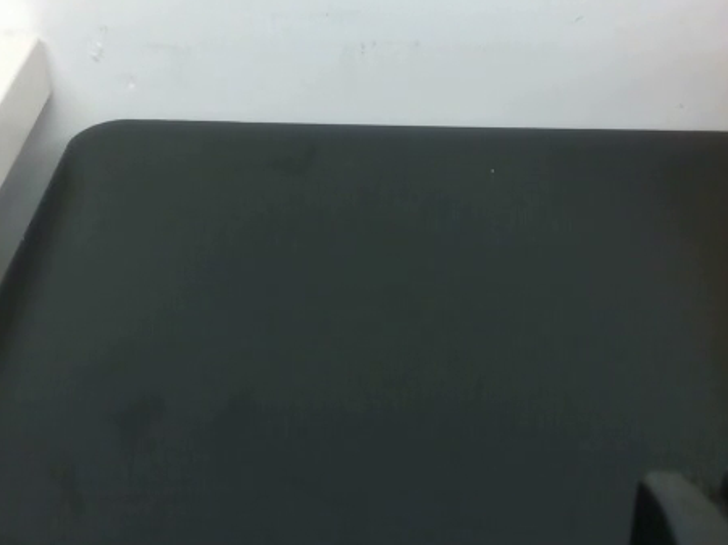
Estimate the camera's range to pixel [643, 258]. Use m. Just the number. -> 0.467
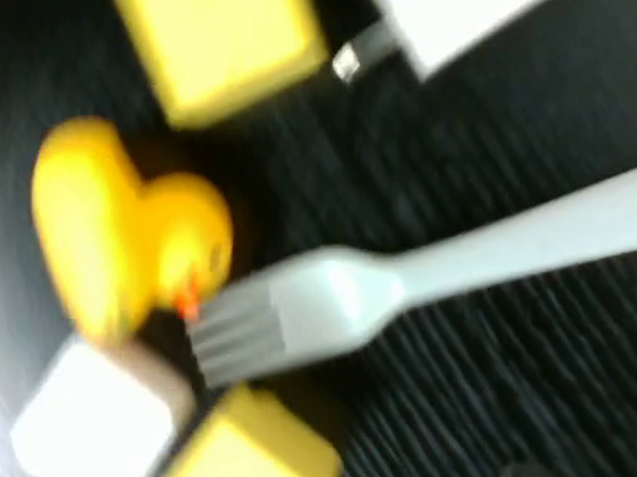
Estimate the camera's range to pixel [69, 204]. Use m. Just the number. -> 0.223
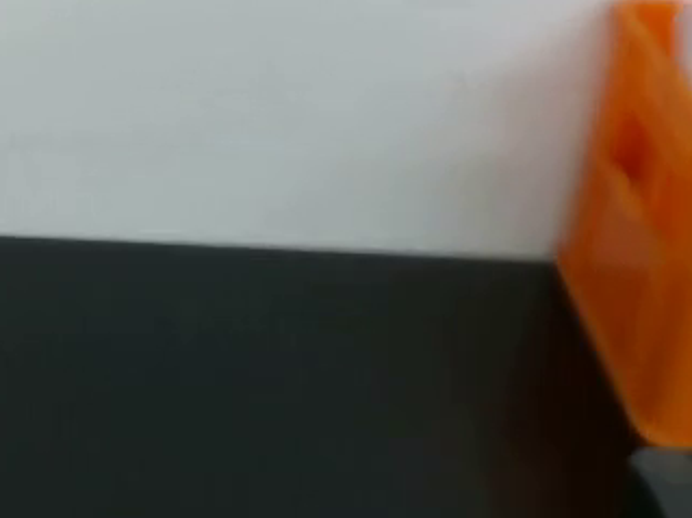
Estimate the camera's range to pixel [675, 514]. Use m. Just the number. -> 0.101
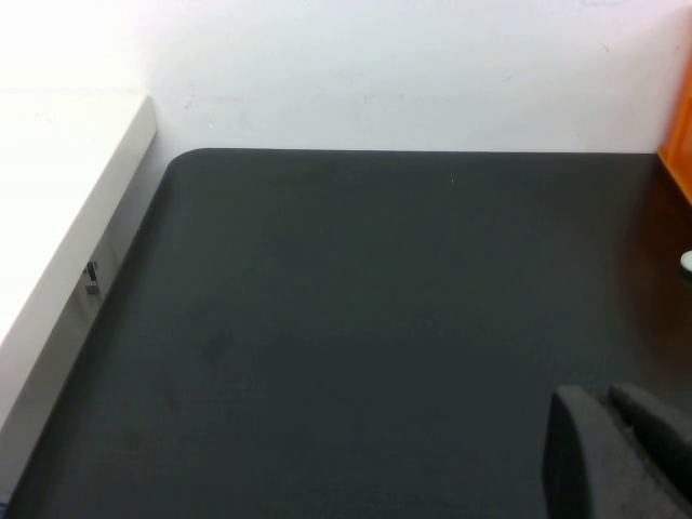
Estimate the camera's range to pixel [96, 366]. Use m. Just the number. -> 0.373
